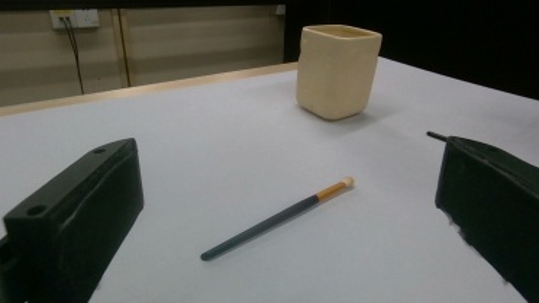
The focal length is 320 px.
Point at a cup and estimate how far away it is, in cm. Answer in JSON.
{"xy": [339, 47], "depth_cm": 37.1}
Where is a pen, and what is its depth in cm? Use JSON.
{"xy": [329, 192], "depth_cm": 27.6}
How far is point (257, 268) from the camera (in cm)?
20.9
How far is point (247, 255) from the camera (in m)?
0.218
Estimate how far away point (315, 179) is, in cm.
30.3
